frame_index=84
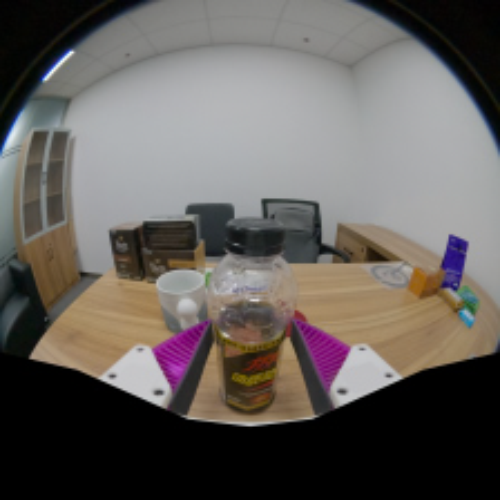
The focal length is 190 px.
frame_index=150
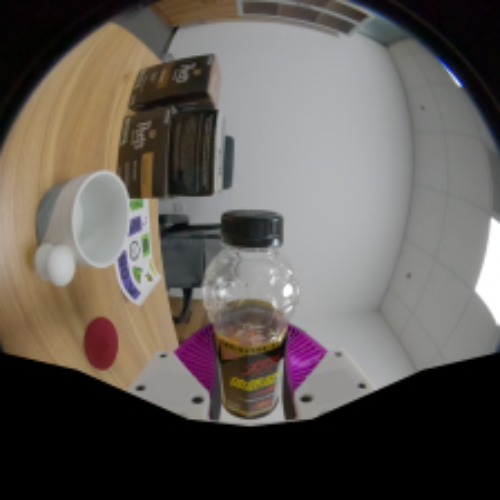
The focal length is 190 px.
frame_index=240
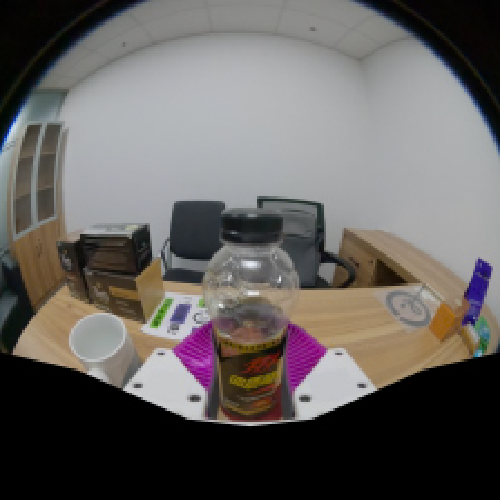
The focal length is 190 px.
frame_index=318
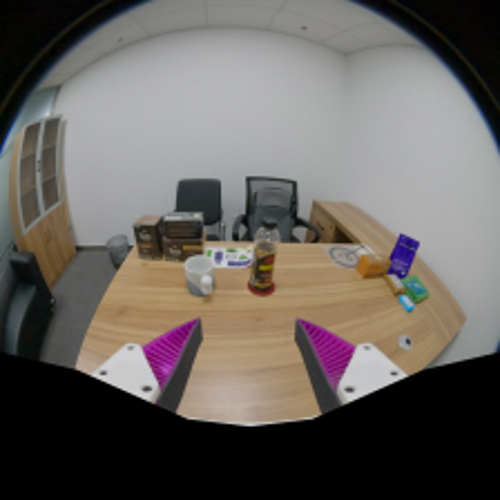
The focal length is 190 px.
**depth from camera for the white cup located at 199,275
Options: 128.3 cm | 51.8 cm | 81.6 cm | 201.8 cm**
51.8 cm

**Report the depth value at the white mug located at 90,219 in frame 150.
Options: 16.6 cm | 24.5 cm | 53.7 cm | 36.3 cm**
16.6 cm

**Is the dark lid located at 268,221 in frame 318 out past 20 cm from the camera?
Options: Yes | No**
Yes

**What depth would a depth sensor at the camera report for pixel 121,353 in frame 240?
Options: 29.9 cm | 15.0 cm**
15.0 cm

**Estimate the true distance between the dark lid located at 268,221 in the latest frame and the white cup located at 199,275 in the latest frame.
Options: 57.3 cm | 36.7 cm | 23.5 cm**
23.5 cm

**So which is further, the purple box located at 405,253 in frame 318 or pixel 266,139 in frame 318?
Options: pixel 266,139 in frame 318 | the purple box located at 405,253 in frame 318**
pixel 266,139 in frame 318

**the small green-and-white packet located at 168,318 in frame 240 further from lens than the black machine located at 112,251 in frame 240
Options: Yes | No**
Yes

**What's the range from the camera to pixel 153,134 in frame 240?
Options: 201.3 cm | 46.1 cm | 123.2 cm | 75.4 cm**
123.2 cm

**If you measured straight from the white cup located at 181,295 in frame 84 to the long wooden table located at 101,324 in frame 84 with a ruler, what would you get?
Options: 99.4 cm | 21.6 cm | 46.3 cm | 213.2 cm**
21.6 cm

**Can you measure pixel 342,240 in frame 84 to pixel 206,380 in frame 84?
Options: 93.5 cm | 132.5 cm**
132.5 cm

